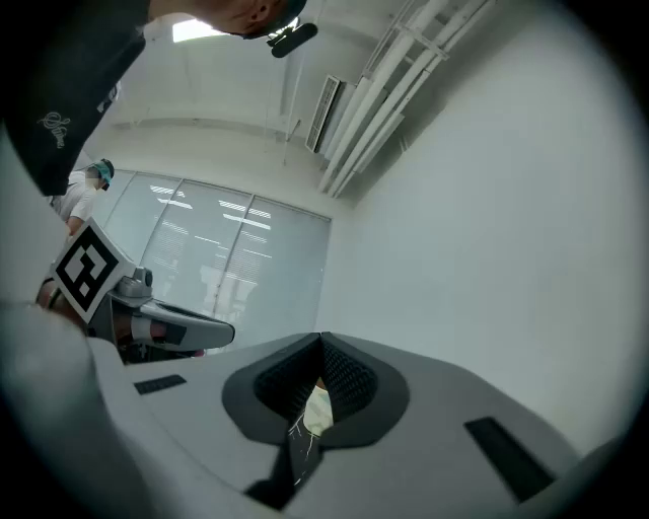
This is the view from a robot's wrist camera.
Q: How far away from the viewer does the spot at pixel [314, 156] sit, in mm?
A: 2237 millimeters.
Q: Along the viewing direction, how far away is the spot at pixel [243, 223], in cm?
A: 166.4 centimeters.
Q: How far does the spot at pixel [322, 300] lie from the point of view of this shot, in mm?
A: 1687 millimeters.
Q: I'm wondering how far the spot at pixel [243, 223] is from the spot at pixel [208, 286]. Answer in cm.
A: 80.7 centimeters.
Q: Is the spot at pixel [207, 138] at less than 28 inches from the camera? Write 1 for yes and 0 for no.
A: 0
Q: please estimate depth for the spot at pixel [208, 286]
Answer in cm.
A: 138.0 centimeters.
